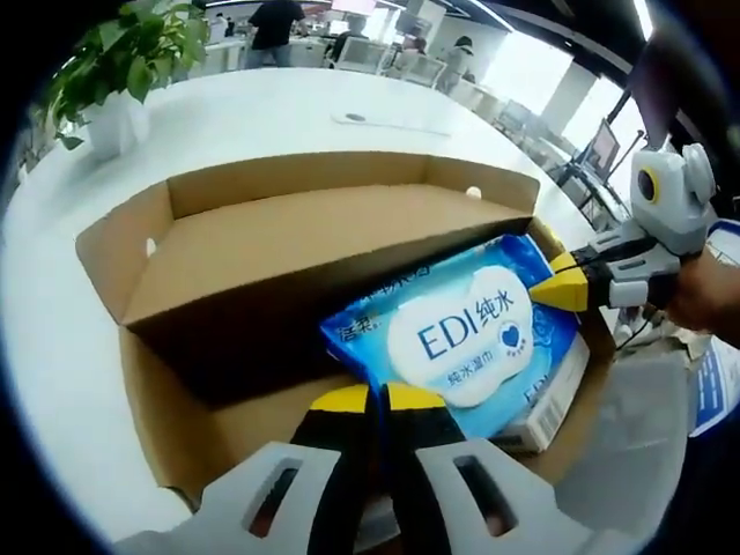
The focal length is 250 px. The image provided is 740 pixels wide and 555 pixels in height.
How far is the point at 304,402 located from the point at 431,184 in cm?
27.7

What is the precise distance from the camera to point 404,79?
2221 millimetres

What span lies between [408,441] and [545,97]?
5.416 m

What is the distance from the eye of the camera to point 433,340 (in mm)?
124

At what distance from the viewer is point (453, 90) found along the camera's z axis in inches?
108.21

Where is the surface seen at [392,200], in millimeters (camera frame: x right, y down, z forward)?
(11, -62, 197)

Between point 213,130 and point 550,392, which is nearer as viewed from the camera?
point 550,392

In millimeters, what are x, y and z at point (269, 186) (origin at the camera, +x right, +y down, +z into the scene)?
(-102, -82, 200)

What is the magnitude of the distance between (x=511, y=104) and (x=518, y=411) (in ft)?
16.289

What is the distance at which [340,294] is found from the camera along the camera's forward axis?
12.0 centimetres

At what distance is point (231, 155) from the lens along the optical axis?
253 millimetres

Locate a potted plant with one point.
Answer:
(116, 69)

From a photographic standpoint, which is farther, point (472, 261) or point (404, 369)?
point (472, 261)

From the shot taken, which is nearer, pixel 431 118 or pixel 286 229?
pixel 286 229

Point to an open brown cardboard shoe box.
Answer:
[139, 382]

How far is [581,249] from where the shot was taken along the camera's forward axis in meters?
0.153

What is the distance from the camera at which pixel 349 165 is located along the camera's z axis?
0.234 m

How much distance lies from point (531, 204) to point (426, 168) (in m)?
0.143

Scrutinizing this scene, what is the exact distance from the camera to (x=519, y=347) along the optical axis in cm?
13.8
